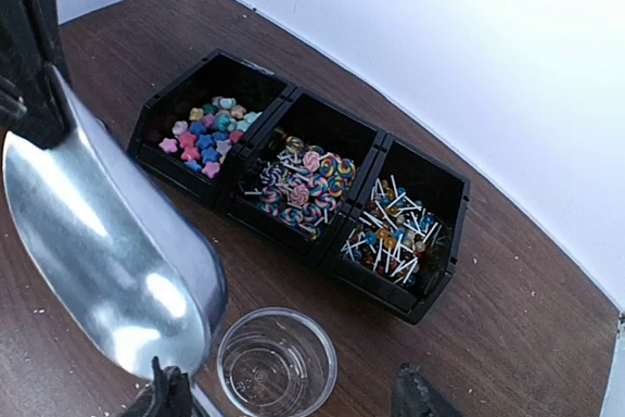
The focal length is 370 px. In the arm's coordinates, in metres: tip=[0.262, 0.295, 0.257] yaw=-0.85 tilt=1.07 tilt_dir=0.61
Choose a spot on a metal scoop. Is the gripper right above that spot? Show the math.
Metal scoop: pixel (129, 268)
Going straight down, the gripper lands at: (236, 413)
Offset right in the picture ≈ -0.049 m
Offset up in the picture ≈ 0.031 m
Picture right, in the arm's axes = (cos(yaw), sin(yaw)) = (cos(-0.85), sin(-0.85)) = (0.660, -0.751)
Picture up, in the arm's axes = (-sin(yaw), cos(yaw)) = (0.751, 0.660)
Move = offset right * picture right + offset up * picture up = -0.049 * (0.660, -0.751) + 0.031 * (0.751, 0.660) = (-0.009, 0.057) m
New position = tip + move = (0.262, 0.295) + (-0.009, 0.057) = (0.253, 0.352) m
Distance to move = sqrt((-0.009)^2 + 0.057^2) = 0.058 m
Lined up (within 0.02 m)? 0.058 >= 0.02, so no
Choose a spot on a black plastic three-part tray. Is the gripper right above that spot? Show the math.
Black plastic three-part tray: pixel (240, 78)
Going straight down, the gripper lands at: (236, 413)
Offset right in the picture ≈ -0.020 m
Offset up in the picture ≈ 0.378 m
Picture right, in the arm's axes = (cos(yaw), sin(yaw)) = (cos(-0.85), sin(-0.85)) = (0.660, -0.751)
Picture up, in the arm's axes = (-sin(yaw), cos(yaw)) = (0.751, 0.660)
Move = offset right * picture right + offset up * picture up = -0.020 * (0.660, -0.751) + 0.378 * (0.751, 0.660) = (0.271, 0.265) m
New position = tip + move = (0.262, 0.295) + (0.271, 0.265) = (0.533, 0.560) m
Distance to move = sqrt(0.271^2 + 0.265^2) = 0.379 m
Lined up (within 0.02 m)? 0.379 >= 0.02, so no
